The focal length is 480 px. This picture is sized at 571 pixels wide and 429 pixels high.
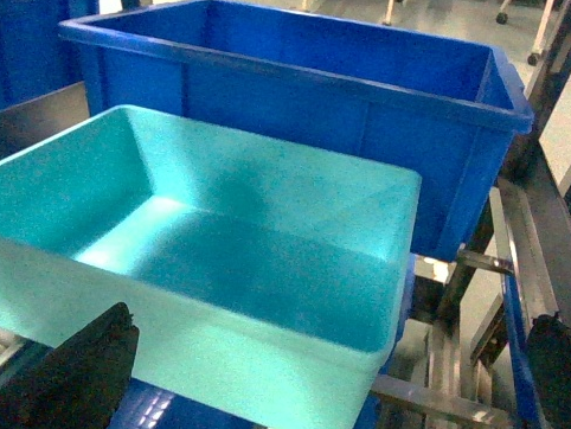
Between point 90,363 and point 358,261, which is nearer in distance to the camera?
point 90,363

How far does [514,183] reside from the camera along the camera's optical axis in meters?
0.680

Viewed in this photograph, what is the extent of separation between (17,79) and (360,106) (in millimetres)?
540

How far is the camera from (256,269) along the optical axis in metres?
0.445

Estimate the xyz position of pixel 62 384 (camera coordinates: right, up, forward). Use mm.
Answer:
(-35, -27, 74)

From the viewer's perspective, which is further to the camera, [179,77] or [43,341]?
[179,77]

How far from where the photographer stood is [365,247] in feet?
1.544

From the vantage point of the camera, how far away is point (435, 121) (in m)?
0.426

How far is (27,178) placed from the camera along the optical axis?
39.0cm

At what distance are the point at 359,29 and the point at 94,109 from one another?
1.371 ft

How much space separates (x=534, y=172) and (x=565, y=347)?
633mm

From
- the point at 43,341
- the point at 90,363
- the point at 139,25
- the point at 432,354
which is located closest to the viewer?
the point at 90,363

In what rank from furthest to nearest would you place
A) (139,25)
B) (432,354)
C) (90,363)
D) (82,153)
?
(432,354) > (139,25) > (82,153) > (90,363)

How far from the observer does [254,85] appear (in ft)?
1.526

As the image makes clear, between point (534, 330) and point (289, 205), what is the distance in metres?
0.386

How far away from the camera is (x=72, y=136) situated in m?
0.437

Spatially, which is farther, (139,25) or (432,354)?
(432,354)

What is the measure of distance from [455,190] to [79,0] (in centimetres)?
69.0

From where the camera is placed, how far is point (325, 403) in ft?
0.880

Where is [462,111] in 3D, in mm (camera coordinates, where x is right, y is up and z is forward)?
(153, 88, 407)

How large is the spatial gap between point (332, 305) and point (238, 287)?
3.31 inches

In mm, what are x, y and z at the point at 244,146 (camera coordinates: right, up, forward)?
(-40, 67, 468)

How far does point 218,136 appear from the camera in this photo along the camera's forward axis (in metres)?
0.475
